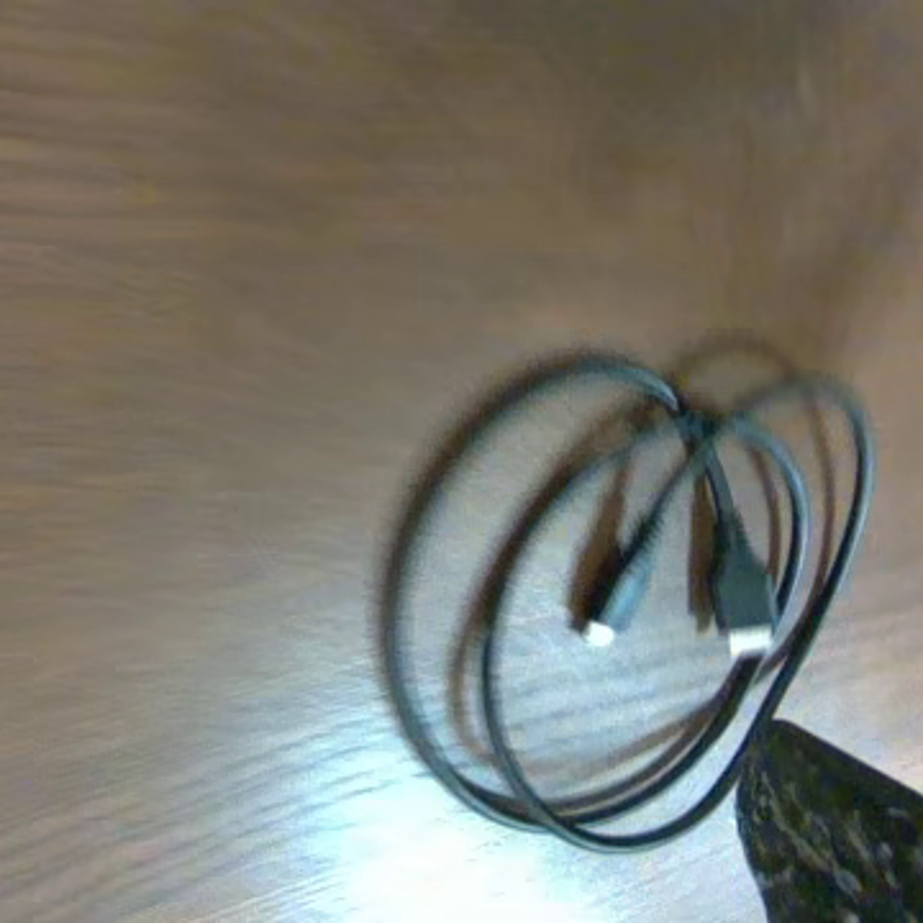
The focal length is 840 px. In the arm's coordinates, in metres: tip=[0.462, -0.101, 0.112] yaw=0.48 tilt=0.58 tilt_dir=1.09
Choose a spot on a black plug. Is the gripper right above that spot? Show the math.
Black plug: pixel (739, 580)
Spot straight below the gripper: (122, 539)
Offset right in the picture ~ 0.217 m
Offset up in the picture ~ -0.034 m
Picture right, in the arm's axes = (cos(yaw), sin(yaw)) = (cos(0.48), sin(0.48)) = (0.887, 0.462)
Picture up, in the arm's axes = (-sin(yaw), cos(yaw)) = (-0.462, 0.887)
Move = offset right * picture right + offset up * picture up = 0.217 * (0.887, 0.462) + (-0.034) * (-0.462, 0.887) = (0.208, 0.070) m
Target = tip + move = (0.462, -0.101) + (0.208, 0.070) = (0.670, -0.031) m
Distance to move = sqrt(0.208**2 + 0.070**2) = 0.219 m
Lined up (within 0.02 m)? 0.219 >= 0.02, so no
